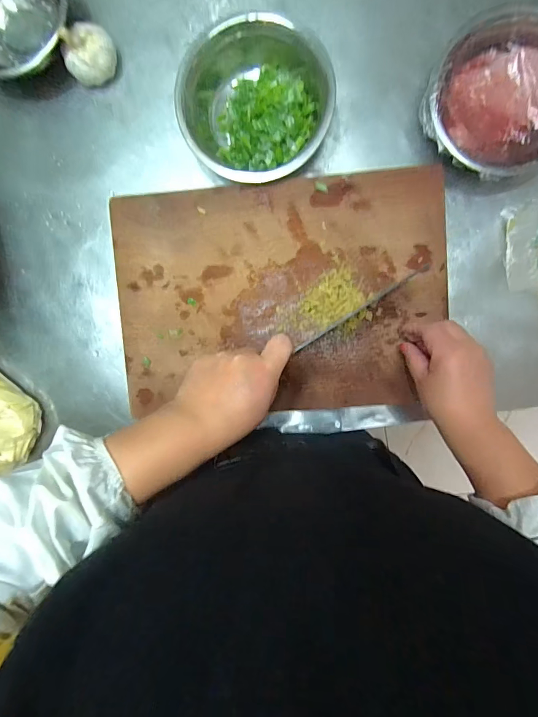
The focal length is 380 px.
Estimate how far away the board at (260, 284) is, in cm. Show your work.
Edges: (117, 293), (448, 293)
True span ~ 40.6 cm
Span in pixels = 448 - 117 = 331 px
Distance = focal length * true span / span in pixels = 380 * 40.6 / 331 = 46.6 cm
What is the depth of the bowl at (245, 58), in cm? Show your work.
Edges: (254, 11), (254, 185)
True span ~ 20.0 cm
Span in pixels = 185 - 11 = 174 px
Distance = focal length * true span / span in pixels = 380 * 20.0 / 174 = 43.7 cm
